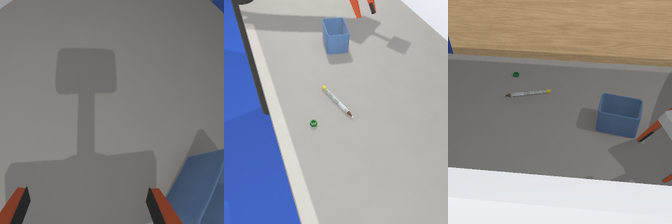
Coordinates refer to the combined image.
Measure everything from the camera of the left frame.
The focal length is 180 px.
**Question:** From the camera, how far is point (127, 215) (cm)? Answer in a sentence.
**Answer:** Looking through the camera, point (127, 215) is about 17.0 cm away.

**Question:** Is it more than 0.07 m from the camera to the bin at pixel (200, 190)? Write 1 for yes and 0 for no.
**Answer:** 1

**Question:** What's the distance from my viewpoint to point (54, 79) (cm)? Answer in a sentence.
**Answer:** In camera coordinates, point (54, 79) has a depth of 19.4 cm.

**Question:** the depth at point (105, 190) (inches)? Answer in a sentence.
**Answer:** From where the picture was taken, point (105, 190) is about 6.8 in away.

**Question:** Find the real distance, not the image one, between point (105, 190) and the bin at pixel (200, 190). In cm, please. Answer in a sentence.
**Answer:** In the real scene, point (105, 190) and the bin at pixel (200, 190) are separated by 9.8 cm, point to point.

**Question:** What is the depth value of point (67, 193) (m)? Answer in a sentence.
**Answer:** The camera sees point (67, 193) at a depth of 0.157 m.

